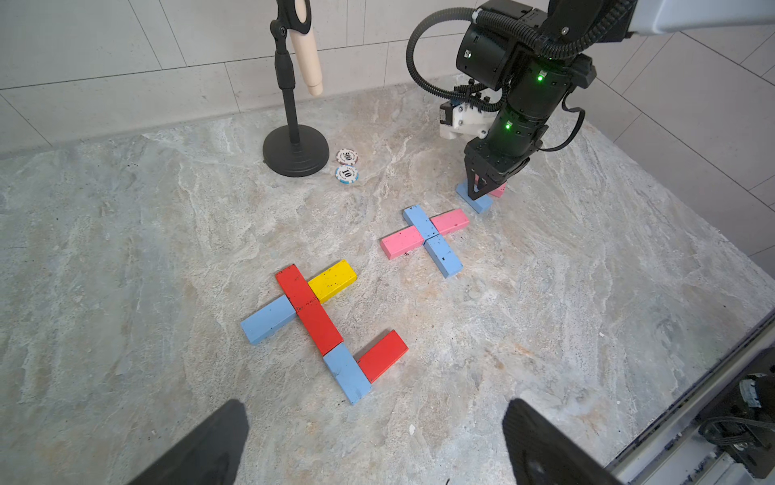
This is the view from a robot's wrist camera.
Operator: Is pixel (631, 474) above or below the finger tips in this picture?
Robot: In the picture, pixel (631, 474) is below the finger tips.
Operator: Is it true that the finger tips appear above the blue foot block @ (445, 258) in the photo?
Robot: No.
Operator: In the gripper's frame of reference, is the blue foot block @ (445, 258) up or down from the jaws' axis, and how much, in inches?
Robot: It's 4 in down.
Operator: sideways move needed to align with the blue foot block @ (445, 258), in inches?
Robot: Roughly 4 in right.
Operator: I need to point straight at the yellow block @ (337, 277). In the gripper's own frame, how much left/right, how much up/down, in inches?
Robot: Move the gripper 2 in left and 4 in down.
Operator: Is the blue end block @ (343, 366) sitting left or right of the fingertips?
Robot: Left.
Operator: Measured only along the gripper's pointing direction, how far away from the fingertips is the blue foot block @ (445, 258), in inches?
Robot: It's 12 in.
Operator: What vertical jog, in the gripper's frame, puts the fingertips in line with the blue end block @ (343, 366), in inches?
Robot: The gripper should go 6 in down.
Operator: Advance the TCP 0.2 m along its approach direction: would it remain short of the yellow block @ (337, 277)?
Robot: yes
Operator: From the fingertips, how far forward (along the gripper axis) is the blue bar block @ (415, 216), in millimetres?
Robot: About 349 mm, forward only.
